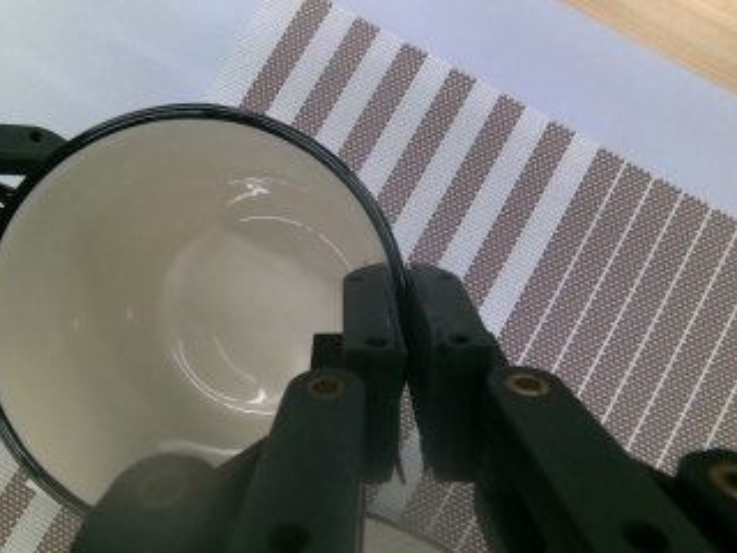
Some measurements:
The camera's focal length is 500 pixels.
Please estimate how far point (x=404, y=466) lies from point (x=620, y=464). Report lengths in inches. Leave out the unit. 5.8
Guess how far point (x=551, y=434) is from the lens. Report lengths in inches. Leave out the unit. 2.4
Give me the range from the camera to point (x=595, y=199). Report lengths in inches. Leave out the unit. 8.0
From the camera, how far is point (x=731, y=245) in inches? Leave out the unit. 8.0
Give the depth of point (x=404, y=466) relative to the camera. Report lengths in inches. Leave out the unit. 7.6
